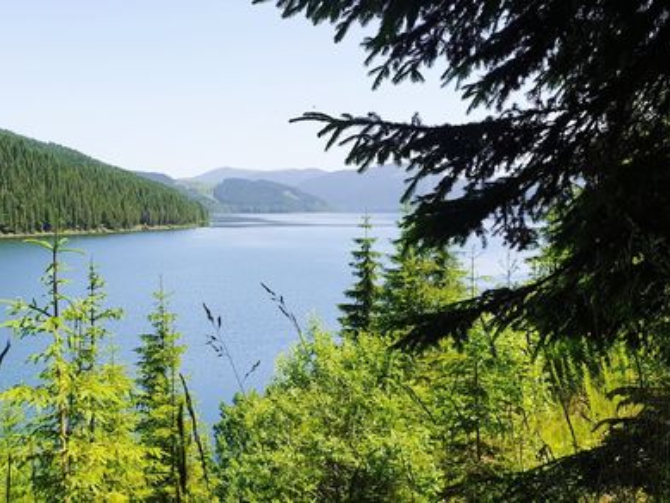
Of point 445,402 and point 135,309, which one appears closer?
point 445,402

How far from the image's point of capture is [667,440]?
2318mm

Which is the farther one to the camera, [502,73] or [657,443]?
[502,73]

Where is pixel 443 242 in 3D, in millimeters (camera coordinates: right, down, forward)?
(730, -64, 4255)

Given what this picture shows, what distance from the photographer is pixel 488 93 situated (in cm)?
444

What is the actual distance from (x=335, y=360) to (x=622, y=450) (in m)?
10.4

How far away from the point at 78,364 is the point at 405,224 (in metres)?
6.59

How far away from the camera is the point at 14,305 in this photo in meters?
8.17

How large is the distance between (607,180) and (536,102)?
74 cm

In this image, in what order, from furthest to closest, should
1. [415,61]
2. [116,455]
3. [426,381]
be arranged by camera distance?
1. [426,381]
2. [116,455]
3. [415,61]

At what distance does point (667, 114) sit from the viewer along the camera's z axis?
11.1 ft

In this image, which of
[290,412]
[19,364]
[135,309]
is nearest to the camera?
[290,412]

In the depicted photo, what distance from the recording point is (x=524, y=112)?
3925 millimetres

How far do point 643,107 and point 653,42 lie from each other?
1.10 ft

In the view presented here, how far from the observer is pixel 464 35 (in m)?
4.31

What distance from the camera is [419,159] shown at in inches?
164

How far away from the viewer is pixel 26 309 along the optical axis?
8.46 metres

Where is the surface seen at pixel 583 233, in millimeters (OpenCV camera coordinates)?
(1370, -101, 3563)

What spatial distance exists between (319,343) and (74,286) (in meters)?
57.8

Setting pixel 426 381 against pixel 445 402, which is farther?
pixel 426 381

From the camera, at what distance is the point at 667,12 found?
344 cm

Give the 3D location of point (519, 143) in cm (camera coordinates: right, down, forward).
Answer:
(115, -68, 399)

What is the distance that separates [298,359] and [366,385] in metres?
5.64
